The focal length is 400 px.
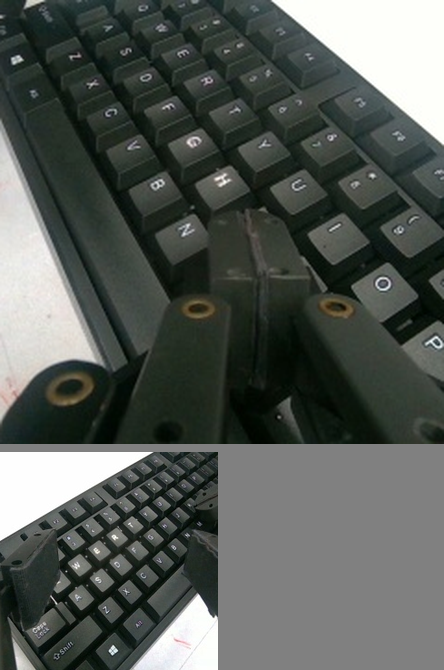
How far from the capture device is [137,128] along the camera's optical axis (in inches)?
5.89

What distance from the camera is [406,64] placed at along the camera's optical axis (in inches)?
7.33

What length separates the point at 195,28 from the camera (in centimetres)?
16.6

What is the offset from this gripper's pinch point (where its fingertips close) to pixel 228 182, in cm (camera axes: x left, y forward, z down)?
(0.2, 1.5, -1.9)

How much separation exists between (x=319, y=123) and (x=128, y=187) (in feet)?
0.23

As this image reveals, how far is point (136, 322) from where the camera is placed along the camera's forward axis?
4.27 inches

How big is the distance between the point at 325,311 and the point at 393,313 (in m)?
0.05

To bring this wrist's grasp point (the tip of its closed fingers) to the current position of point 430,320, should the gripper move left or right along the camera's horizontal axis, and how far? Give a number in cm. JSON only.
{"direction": "right", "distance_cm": 5.0}

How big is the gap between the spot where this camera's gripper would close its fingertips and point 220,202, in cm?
1.8

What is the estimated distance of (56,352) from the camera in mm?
121

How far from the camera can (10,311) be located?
0.419 feet

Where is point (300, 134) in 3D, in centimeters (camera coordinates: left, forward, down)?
(-2.7, 13.8, -3.0)

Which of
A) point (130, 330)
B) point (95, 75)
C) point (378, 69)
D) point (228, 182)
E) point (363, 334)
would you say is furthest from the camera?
point (378, 69)

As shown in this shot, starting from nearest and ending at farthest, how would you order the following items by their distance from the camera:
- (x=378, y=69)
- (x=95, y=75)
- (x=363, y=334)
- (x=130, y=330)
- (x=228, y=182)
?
1. (x=363, y=334)
2. (x=130, y=330)
3. (x=228, y=182)
4. (x=95, y=75)
5. (x=378, y=69)

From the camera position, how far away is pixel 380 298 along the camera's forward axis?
0.355 feet

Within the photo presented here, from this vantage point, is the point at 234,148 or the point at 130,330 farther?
the point at 234,148

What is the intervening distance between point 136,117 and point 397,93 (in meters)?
0.11

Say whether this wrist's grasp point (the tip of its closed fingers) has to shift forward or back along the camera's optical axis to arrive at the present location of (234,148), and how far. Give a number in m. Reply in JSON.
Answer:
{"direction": "forward", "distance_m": 0.026}

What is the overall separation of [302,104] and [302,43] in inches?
1.42

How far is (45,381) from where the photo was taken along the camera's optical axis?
5.6cm

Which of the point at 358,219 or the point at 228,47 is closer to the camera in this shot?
the point at 358,219

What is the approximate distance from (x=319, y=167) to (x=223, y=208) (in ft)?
0.11

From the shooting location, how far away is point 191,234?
11.9 centimetres

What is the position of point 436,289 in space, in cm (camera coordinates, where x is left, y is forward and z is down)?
(-5.7, 10.9, 1.8)

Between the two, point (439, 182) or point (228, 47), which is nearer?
point (439, 182)

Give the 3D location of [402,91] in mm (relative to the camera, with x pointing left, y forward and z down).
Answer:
(-78, 177, -57)

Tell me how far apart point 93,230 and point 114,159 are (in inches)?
1.02
